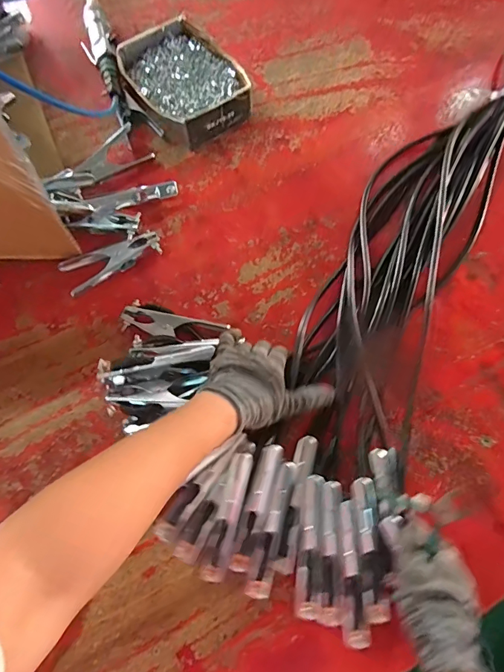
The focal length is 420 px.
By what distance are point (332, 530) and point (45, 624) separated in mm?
269

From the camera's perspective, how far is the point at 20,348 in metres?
0.521

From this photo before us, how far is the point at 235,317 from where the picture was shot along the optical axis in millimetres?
552

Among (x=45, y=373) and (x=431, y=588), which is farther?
(x=45, y=373)

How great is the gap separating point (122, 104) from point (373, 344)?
51.7cm

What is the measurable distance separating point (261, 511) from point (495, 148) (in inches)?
24.24

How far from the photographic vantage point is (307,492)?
0.429 meters

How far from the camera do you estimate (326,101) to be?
678 millimetres

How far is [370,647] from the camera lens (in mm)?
413

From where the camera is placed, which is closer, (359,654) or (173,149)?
(359,654)

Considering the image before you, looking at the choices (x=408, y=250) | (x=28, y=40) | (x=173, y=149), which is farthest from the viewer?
(x=28, y=40)

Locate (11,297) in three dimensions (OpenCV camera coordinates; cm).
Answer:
(-31.3, -5.1, 54.2)

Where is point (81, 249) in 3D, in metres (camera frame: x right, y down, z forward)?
(-0.224, -0.113, 0.549)

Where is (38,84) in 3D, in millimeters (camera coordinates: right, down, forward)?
(-342, -403, 669)

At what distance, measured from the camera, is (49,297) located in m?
0.544

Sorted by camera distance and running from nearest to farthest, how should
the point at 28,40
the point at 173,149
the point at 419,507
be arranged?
the point at 419,507, the point at 173,149, the point at 28,40

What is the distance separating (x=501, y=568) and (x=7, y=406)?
0.589 metres

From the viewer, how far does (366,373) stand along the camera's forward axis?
1.630ft

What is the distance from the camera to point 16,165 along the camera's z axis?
40.0 cm

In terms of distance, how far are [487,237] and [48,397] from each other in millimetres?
627

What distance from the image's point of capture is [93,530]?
0.921 ft

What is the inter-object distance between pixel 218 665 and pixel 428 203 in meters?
0.616

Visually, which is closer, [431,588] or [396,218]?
[431,588]
